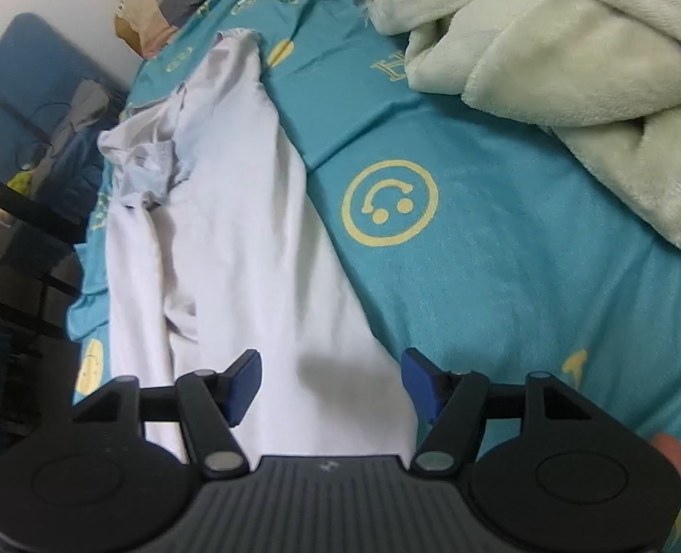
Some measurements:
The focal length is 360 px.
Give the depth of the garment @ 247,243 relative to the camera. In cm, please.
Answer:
25.6
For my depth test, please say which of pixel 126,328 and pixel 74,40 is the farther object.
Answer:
pixel 74,40
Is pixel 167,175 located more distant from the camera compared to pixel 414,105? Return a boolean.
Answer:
true
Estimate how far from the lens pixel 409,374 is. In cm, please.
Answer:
12.1
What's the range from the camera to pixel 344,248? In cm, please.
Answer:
25.7
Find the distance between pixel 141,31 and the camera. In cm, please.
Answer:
75.7
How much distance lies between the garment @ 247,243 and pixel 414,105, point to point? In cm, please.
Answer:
19.1
